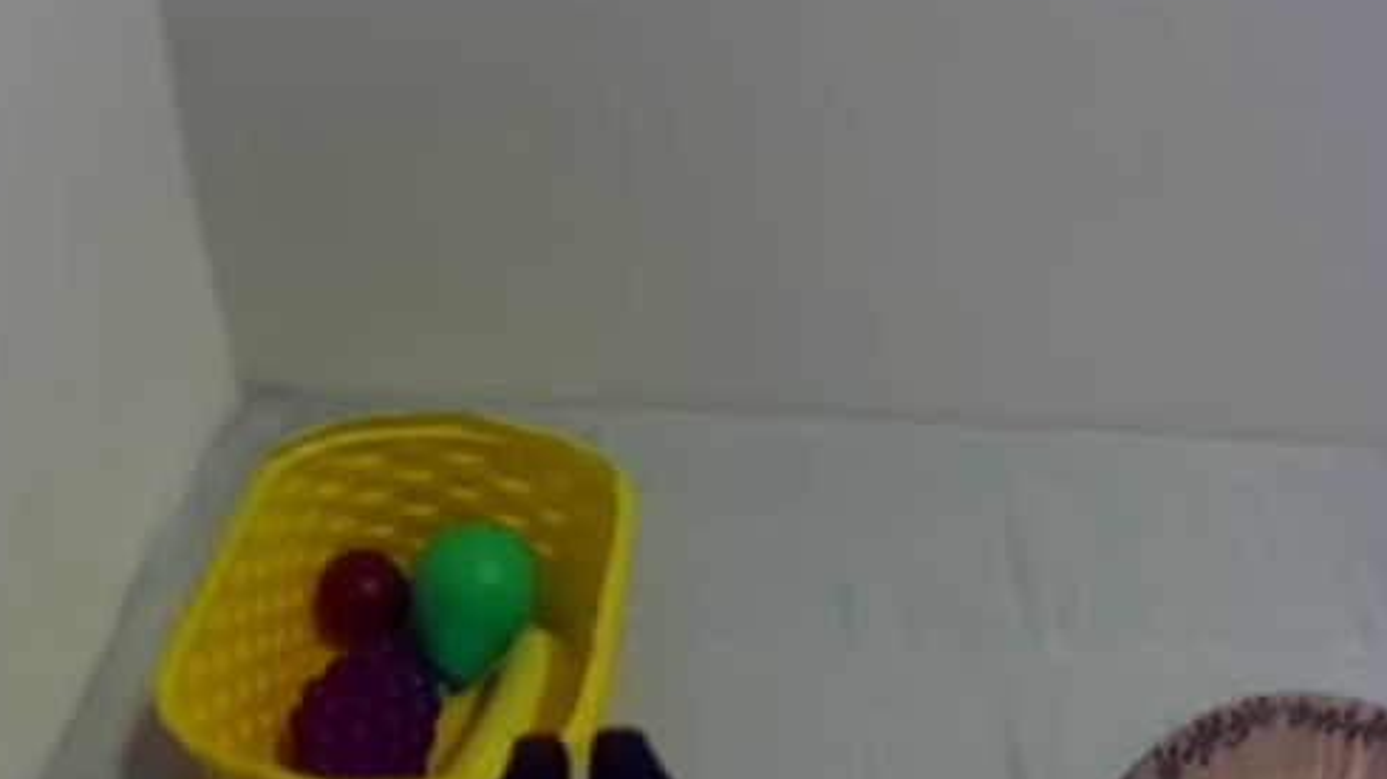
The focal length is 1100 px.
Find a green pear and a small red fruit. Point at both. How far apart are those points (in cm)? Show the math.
Green pear: at (474, 593), depth ≈ 52.5 cm
Small red fruit: at (358, 593), depth ≈ 54.8 cm
Offset in the image plane ≈ 6.1 cm
Depth offset = 54.8 - 52.5 = 2.3 cm
Straight-line distance = √(offset in the image plane² + depth offset²) = √(6.1² + 2.3²) = 6.5 cm
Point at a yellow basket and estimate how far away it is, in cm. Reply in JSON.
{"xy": [230, 684], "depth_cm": 48.1}
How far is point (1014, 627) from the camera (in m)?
0.554
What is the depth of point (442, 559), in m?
0.533
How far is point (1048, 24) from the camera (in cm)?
53.5
